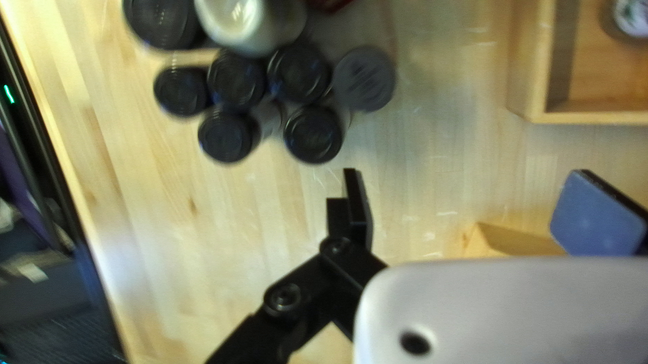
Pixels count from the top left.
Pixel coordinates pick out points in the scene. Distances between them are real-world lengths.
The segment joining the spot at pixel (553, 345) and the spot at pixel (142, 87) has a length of 41cm.
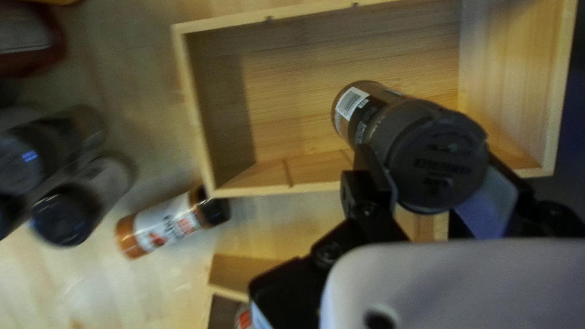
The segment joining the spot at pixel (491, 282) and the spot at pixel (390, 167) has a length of 7cm.
